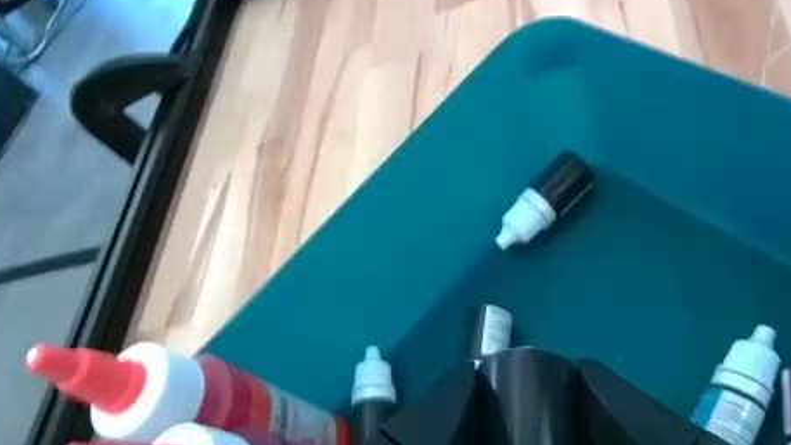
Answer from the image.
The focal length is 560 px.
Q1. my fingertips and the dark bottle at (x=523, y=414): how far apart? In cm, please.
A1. 1.8 cm

